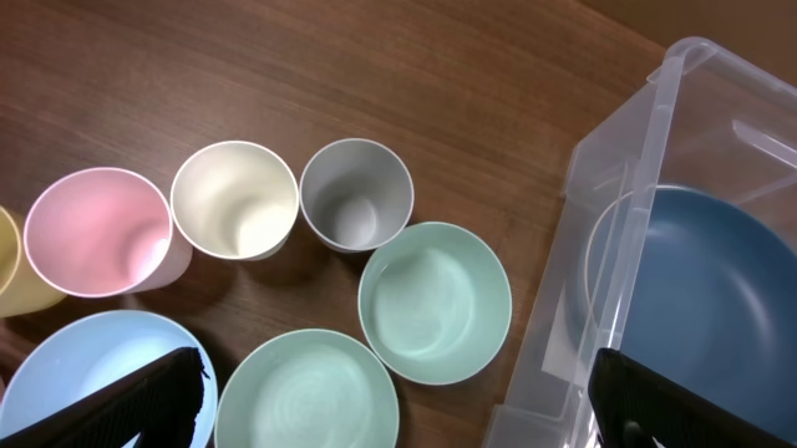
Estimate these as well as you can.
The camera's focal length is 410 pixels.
Carrying the pale green bowl at (308, 397) to the yellow cup at (29, 294) means a horizontal move to the left in the frame.
Vertical direction of the pale green bowl at (308, 397) from the pink cup at (106, 247) in the frame: down
The correct sideways move for the gripper to avoid the pink cup at (106, 247) is to the right.
Sliding the yellow cup at (29, 294) over to the pale green bowl at (308, 397) would move it in the image in this vertical direction: down.
